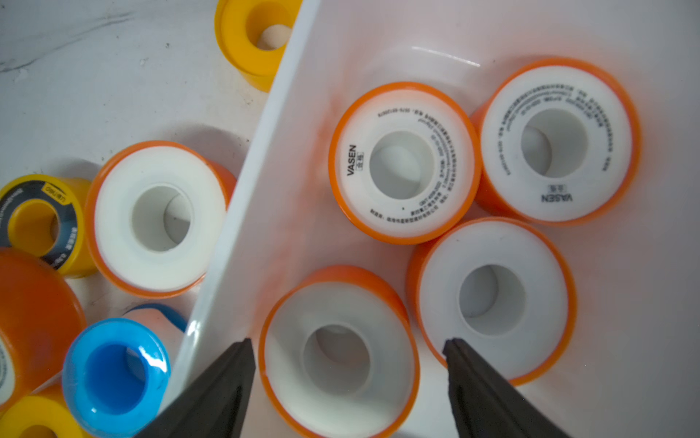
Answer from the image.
The sideways and vertical offset from the gripper's axis to the orange spool at <161, 178> is 9 cm to the left and 5 cm up.
I need to move sideways to line up with the orange-white spool at <557, 123>, and the move is 10 cm to the right.
To point right at the orange-white spool at <557, 123>, the image-frame shift for the gripper is up.
